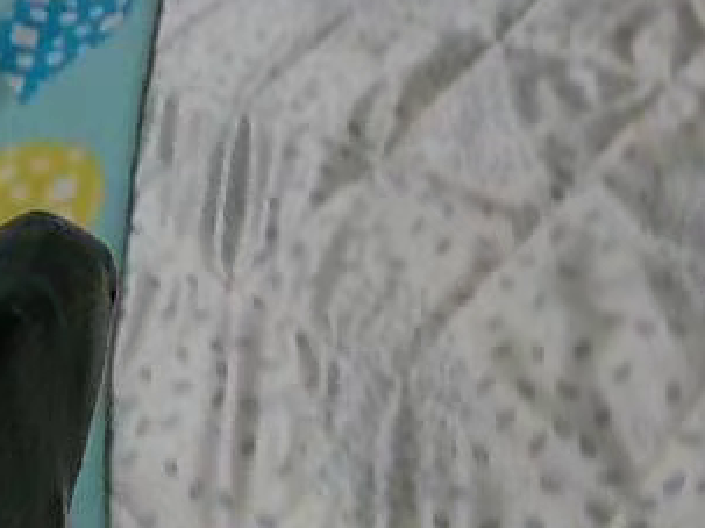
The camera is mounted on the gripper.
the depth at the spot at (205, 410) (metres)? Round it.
It's about 0.39 metres away.
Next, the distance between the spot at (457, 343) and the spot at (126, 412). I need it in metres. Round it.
I get 0.14 metres.
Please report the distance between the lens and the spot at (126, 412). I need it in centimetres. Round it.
Roughly 40 centimetres from the viewpoint.
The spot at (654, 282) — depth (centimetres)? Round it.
That's 37 centimetres.
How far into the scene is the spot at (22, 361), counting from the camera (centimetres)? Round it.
It's 8 centimetres away.
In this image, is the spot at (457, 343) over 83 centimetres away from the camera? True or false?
false
